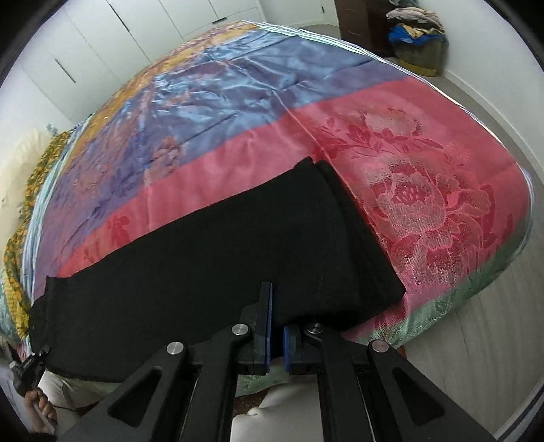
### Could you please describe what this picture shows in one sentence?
A black gripper reaches toward a pair of black pants lying partly folded on a bed with a colourful floral cover, with white cabinet fronts in the background.

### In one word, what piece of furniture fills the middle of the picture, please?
Bed

### Give me the depth of the bedspread at pixel (408, 153). I need it in centimetres. Answer in JSON.
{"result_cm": 14.9}

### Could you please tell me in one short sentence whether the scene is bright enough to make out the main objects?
Yes, the scene is lit well enough to see the main objects clearly.

